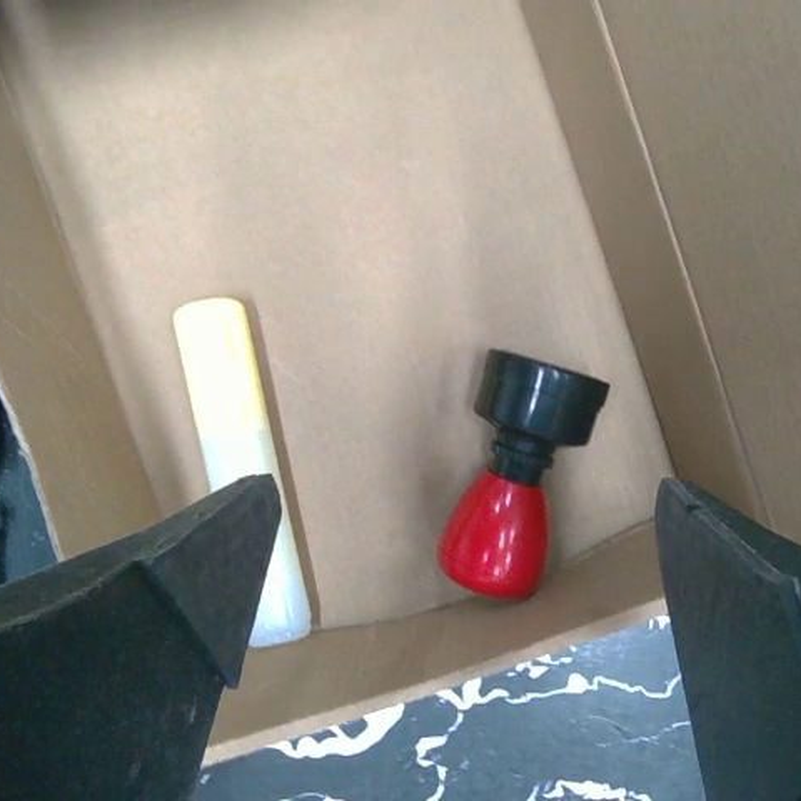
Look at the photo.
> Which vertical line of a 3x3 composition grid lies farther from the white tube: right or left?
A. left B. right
B.
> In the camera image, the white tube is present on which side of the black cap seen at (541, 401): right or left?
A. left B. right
A.
